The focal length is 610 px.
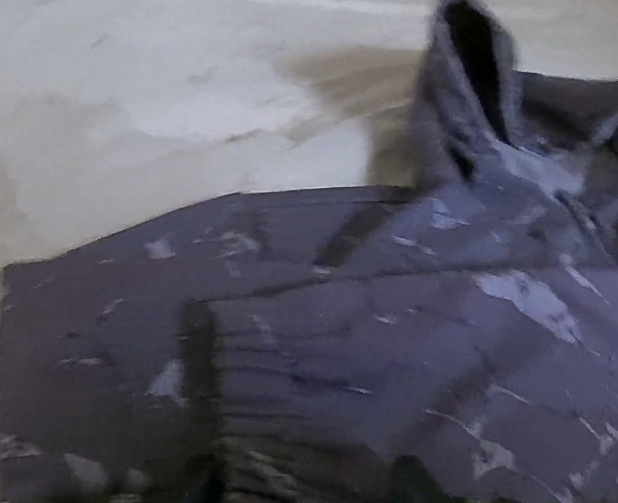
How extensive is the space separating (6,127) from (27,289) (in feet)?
0.51

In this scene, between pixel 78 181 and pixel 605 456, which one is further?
pixel 78 181

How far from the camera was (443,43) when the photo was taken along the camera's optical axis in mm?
322

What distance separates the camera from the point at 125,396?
15.7 centimetres

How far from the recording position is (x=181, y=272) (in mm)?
202

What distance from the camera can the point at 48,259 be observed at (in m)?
0.22

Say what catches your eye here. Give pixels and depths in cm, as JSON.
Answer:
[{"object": "purple hoodie", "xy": [476, 346], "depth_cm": 18.2}]

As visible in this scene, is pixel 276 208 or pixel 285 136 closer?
pixel 276 208

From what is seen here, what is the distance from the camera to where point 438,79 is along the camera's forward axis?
330 millimetres

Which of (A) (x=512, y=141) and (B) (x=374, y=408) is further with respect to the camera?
(A) (x=512, y=141)

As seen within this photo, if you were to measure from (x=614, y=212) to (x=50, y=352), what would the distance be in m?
0.27

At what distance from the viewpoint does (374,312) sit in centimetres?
18.7

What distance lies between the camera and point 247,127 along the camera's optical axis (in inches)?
13.25

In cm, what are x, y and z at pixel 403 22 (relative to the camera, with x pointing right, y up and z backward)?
(10.5, 26.3, -63.8)

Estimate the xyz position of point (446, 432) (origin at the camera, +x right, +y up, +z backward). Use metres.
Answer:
(0.038, -0.049, -0.156)

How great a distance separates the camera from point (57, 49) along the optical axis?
0.44 metres

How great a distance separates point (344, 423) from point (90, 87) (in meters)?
0.31

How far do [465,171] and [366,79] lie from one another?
0.540 ft
